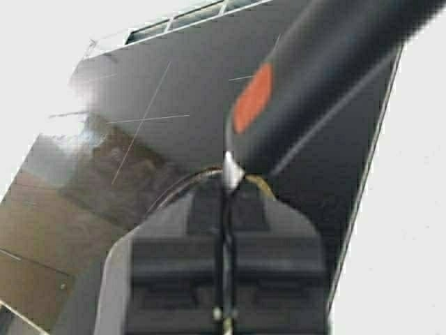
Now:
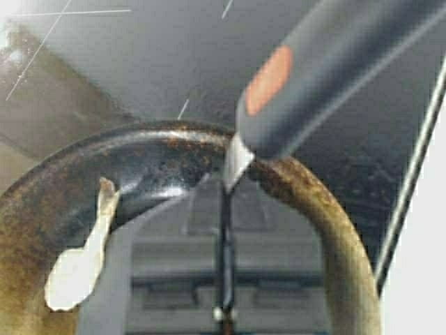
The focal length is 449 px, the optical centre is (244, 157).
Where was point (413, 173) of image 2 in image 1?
[353, 203]
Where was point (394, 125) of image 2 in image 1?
[343, 177]
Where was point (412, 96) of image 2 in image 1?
[351, 159]
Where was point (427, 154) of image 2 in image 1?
[359, 192]
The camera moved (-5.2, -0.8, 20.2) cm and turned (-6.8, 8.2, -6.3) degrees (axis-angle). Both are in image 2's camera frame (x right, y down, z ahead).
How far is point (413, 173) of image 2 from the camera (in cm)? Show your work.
Same point in image 1: (353, 203)
Lens distortion: small
Without the rotation = (353, 203) rotated by (6.8, -8.2, 6.3) degrees = (284, 157)
Shift in x = 284 - 413 = -129 px
Pixels from centre = 284 - 244 = 40 px
Depth = (focal length × move right - pixels from centre × move ahead) / shift = (449 × (-5.2) - 40 × 20.2) / (-129) = (-2334.8 - 808) / (-129) = -3142.8 / (-129) = 24.4 cm
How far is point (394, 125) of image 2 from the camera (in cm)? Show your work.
Same point in image 1: (343, 177)
Lens distortion: small
Without the rotation = (343, 177) rotated by (6.8, -8.2, 6.3) degrees = (278, 131)
Shift in x = 278 - 394 = -116 px
Pixels from centre = 278 - 244 = 34 px
Depth = (focal length × move right - pixels from centre × move ahead) / shift = (449 × (-5.2) - 34 × 20.2) / (-116) = (-2334.8 - 686.8) / (-116) = -3021.6 / (-116) = 26.0 cm
